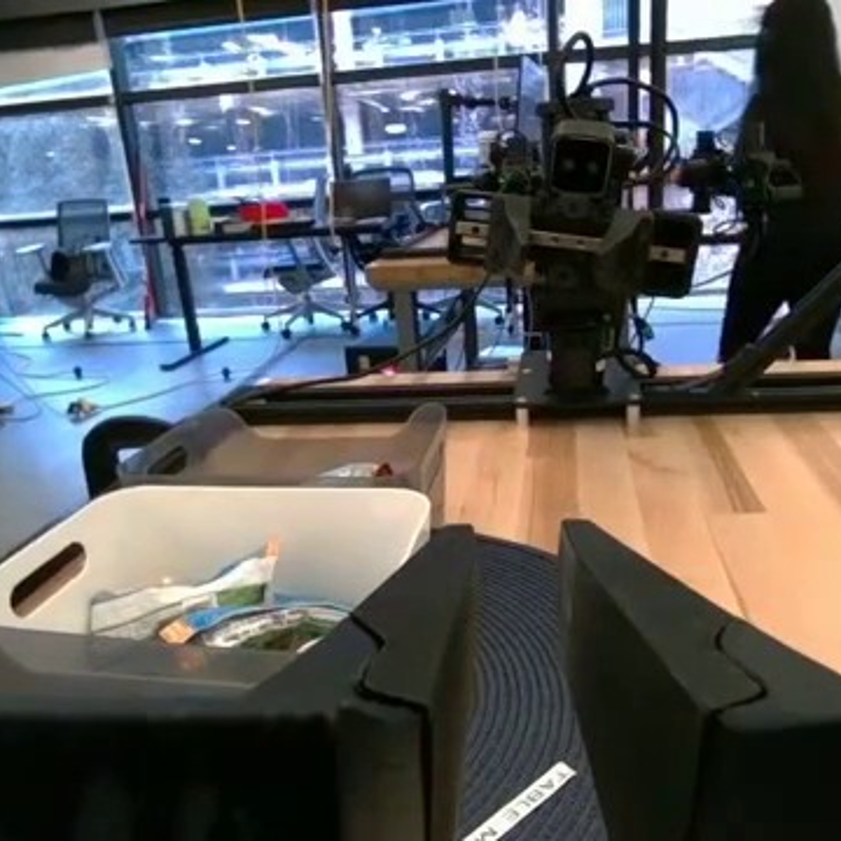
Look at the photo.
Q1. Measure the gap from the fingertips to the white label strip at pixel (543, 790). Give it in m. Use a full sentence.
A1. The white label strip at pixel (543, 790) lies roughly 0.242 metres from the fingertips.

